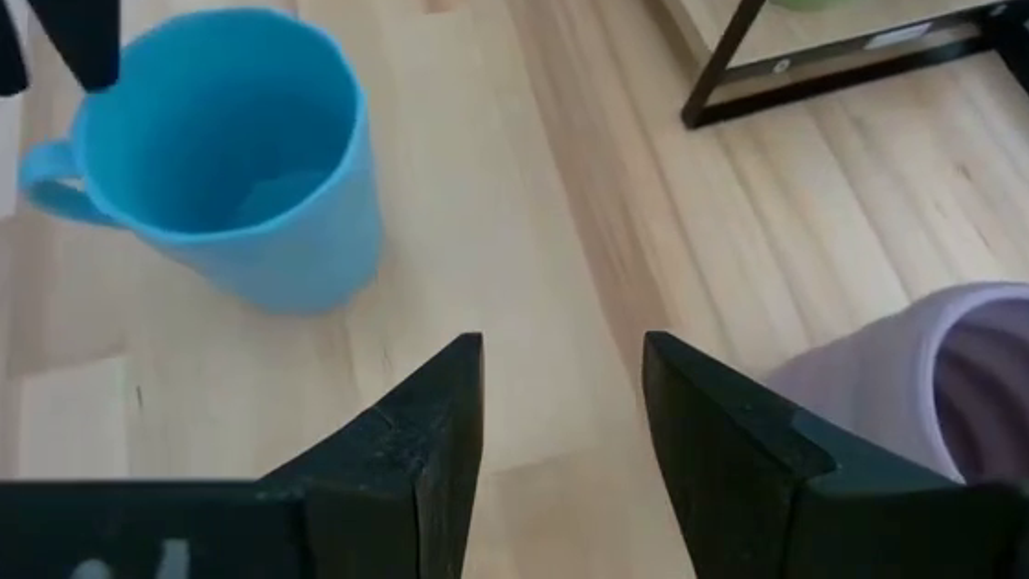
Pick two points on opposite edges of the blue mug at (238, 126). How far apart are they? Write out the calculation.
True size ≈ 8.7 cm
Endpoints: (178, 262), (288, 17)
Apparent size = √((288 − 178)² + (262 − 17)²) = 269 px
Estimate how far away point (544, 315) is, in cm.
26.8
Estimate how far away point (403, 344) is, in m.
0.26
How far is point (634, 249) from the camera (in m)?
0.28
